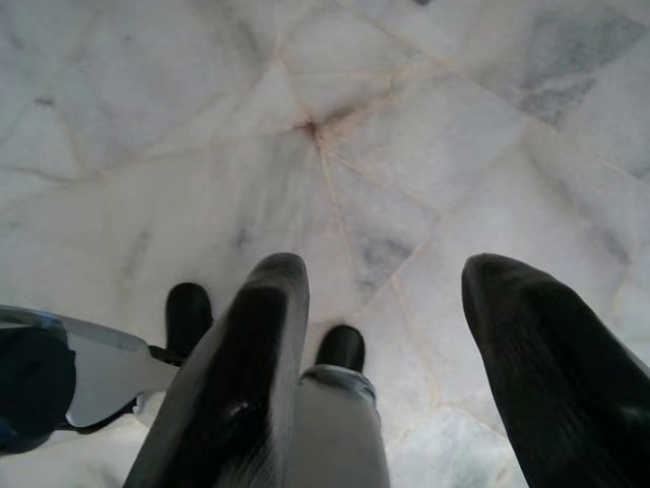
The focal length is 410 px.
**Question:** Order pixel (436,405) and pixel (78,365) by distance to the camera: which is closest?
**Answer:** pixel (78,365)

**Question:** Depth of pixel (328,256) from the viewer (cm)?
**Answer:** 64.3

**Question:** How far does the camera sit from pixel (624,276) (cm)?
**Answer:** 62.6

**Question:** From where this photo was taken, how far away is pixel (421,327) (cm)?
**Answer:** 62.6

